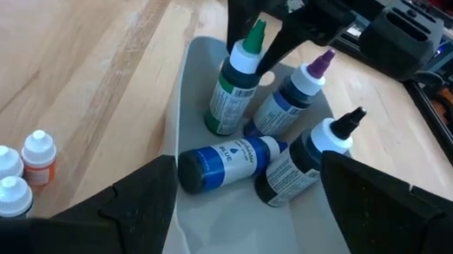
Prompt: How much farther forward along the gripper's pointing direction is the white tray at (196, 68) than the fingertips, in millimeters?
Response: Counting only the direction the gripper points, the white tray at (196, 68) is ahead of the jaw tips by 155 mm.

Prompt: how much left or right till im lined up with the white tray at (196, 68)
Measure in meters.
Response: To line the gripper up with the white tray at (196, 68), it needs to move 0.03 m left.

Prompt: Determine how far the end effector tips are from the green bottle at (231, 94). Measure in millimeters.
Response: The green bottle at (231, 94) is located 129 mm from the end effector's fingertips.

